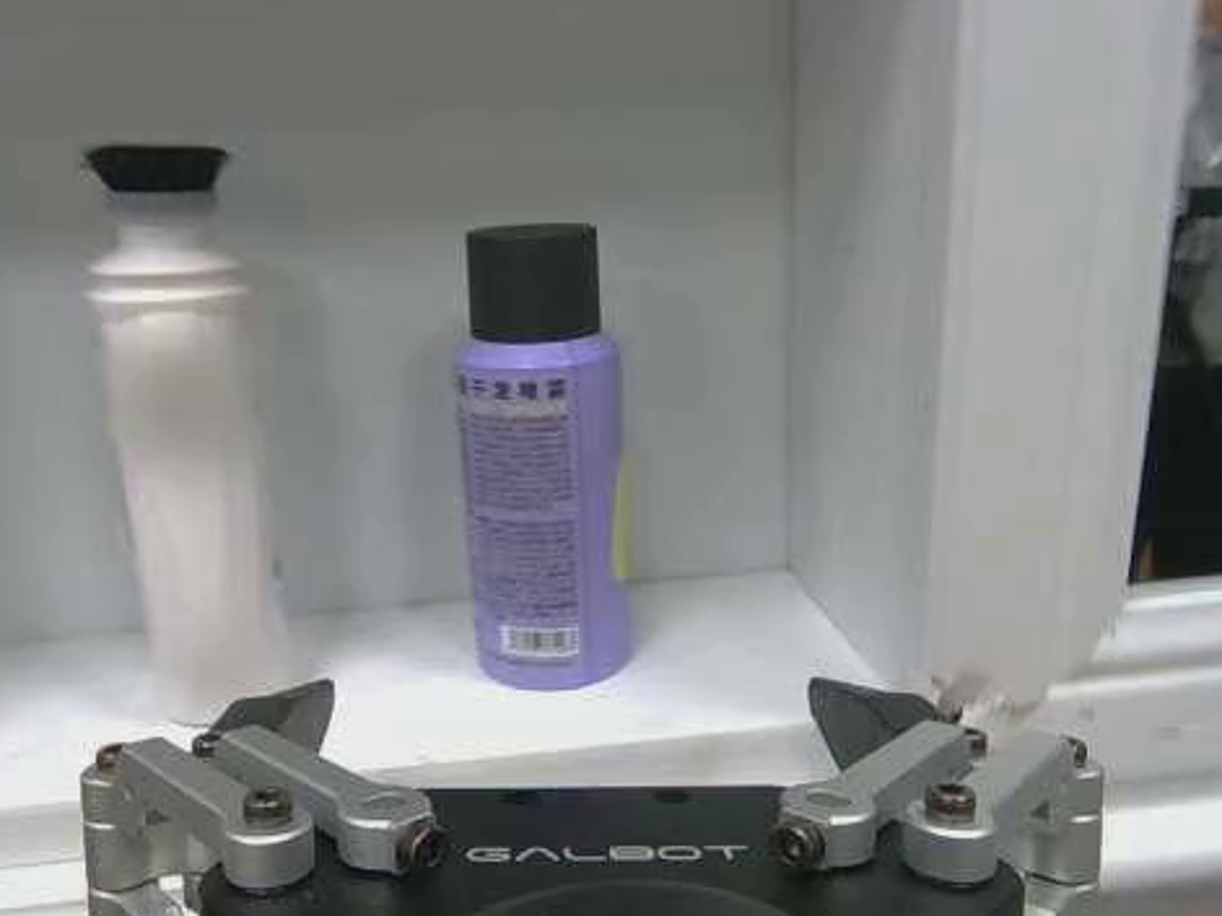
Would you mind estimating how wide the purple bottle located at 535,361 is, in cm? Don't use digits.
Four centimetres

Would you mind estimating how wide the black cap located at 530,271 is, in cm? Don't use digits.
Three centimetres

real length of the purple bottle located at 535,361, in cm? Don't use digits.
Twelve centimetres

